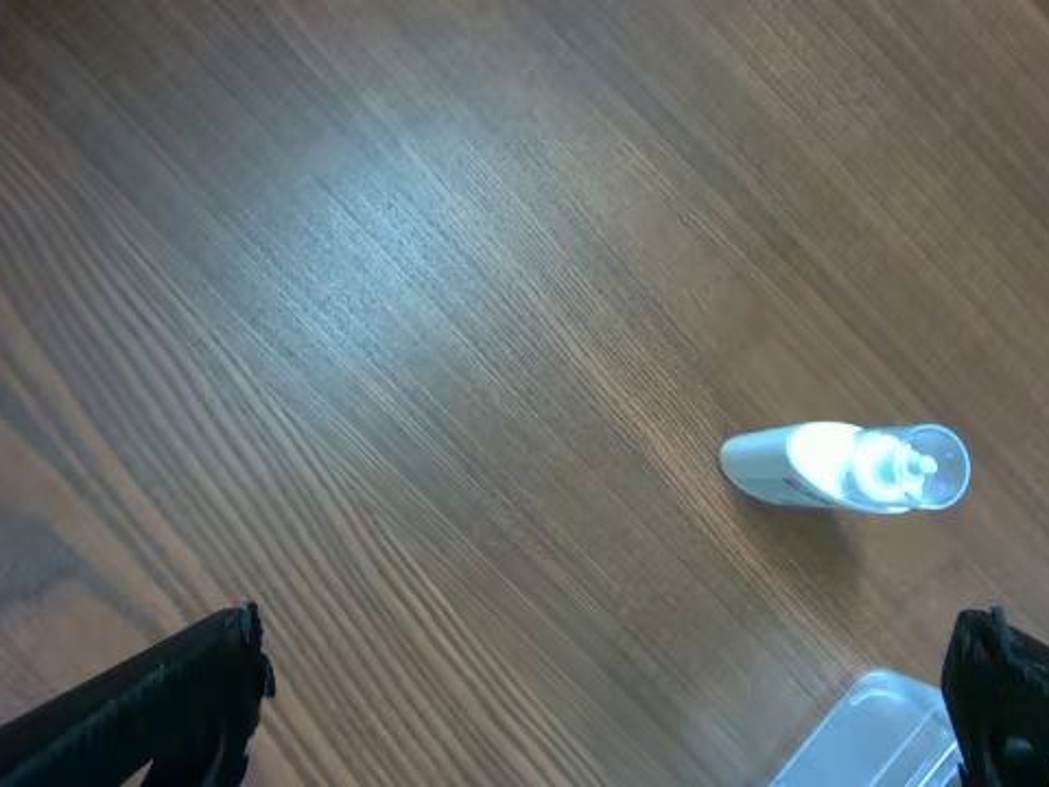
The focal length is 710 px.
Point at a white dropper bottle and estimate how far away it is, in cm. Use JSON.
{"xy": [829, 462], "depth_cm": 28.1}
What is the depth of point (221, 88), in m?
0.350
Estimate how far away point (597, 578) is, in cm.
35.5
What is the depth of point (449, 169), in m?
0.366
